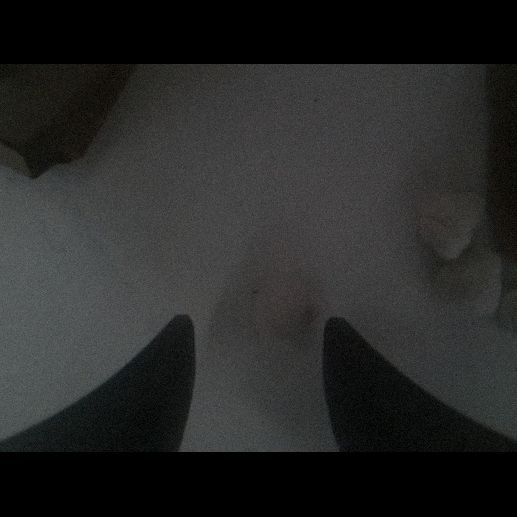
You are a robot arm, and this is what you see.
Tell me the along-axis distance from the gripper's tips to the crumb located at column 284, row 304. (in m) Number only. 0.016
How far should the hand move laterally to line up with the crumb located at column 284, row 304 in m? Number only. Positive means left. -0.010
